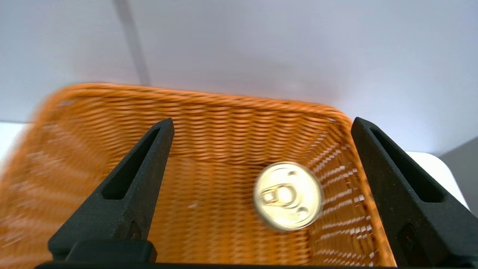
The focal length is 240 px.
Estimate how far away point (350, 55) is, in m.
0.205
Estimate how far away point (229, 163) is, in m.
0.291
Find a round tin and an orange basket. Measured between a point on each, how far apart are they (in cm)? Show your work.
Round tin: pixel (288, 188), depth ≈ 24.0 cm
Orange basket: pixel (241, 133), depth ≈ 26.5 cm
Offset in the image plane ≈ 7.2 cm
Depth offset = 26.5 - 24.0 = 2.5 cm
Straight-line distance = √(offset in the image plane² + depth offset²) = √(7.2² + 2.5²) = 7.6 cm
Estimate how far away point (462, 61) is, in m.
0.211
